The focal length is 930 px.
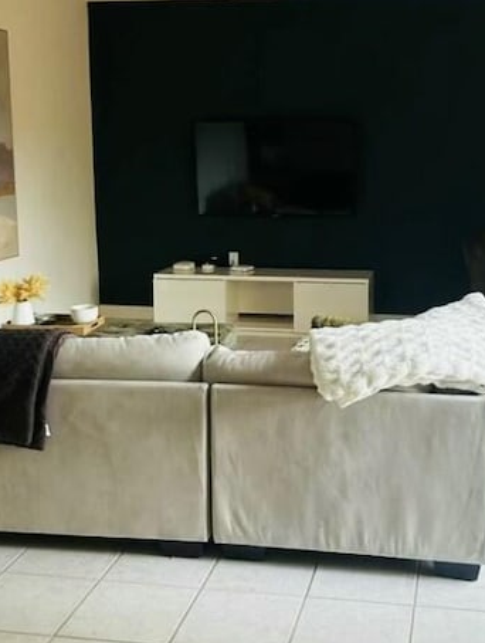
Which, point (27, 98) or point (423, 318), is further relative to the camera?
point (27, 98)

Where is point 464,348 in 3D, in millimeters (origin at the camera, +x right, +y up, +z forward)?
(766, -93, 3165)

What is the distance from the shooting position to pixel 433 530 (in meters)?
3.15

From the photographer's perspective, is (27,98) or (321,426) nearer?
(321,426)

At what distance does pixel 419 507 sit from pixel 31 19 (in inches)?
186

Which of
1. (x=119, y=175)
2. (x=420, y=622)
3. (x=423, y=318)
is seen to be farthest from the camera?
(x=119, y=175)

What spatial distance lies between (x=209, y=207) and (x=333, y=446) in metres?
4.39

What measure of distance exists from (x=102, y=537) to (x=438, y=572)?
1236 mm

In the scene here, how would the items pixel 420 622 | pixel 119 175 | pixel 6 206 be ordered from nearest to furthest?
pixel 420 622
pixel 6 206
pixel 119 175

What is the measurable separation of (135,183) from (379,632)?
17.3ft

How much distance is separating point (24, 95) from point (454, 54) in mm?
3090

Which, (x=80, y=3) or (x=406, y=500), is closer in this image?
(x=406, y=500)

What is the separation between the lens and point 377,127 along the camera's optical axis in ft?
22.8

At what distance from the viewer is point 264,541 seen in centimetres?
332

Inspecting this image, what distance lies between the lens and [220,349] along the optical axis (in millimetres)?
3366

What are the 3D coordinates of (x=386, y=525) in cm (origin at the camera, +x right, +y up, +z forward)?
(49, -70, 319)

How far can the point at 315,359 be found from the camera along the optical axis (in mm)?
3149

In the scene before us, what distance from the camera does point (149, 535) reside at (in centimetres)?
341

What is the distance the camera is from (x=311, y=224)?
285 inches

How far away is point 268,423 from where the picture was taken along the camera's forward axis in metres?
3.22

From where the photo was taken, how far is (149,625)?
297 cm

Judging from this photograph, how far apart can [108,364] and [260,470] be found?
0.66 m

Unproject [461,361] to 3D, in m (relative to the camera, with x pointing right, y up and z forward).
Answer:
(0.74, -0.13, 3.09)
